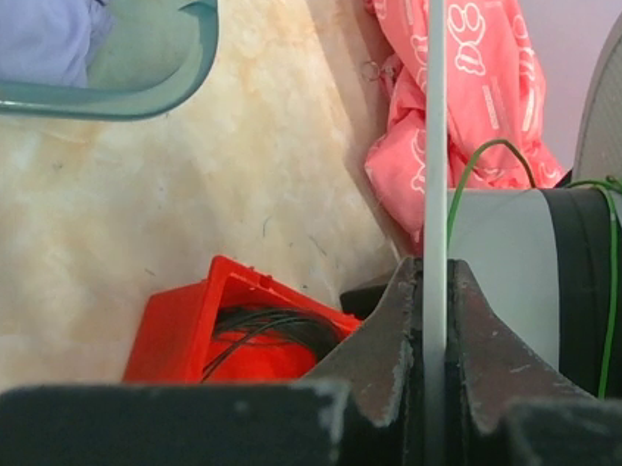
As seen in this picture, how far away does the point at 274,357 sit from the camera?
46.7cm

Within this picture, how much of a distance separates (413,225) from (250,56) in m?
0.209

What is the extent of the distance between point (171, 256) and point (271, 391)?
41.5 centimetres

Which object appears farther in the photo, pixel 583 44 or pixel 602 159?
pixel 583 44

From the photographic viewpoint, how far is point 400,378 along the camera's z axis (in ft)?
0.263

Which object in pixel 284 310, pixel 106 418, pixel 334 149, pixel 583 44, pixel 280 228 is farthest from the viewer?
pixel 583 44

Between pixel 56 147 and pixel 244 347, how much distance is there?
17.1 centimetres

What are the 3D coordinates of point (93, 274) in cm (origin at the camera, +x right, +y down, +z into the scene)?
(-12.3, 2.3, 40.3)

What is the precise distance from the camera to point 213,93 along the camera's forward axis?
49.4 centimetres

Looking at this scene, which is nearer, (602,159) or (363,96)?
(602,159)

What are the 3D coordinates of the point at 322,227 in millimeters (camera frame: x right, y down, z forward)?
(12, -5, 548)

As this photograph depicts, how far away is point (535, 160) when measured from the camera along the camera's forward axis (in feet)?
1.951

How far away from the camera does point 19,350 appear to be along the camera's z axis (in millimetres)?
368

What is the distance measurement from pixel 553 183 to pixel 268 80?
0.936 ft

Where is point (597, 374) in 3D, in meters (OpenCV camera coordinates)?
(0.069, 0.035, 0.146)

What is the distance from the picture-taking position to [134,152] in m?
0.438

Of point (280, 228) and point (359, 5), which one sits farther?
point (359, 5)

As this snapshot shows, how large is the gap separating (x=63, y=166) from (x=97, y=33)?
3.33 inches

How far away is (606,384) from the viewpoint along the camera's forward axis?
146 mm

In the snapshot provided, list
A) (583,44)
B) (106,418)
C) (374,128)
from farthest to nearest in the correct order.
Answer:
(583,44), (374,128), (106,418)

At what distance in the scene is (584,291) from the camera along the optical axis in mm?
148

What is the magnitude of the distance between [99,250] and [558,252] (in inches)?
12.40

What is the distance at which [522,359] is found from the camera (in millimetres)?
84
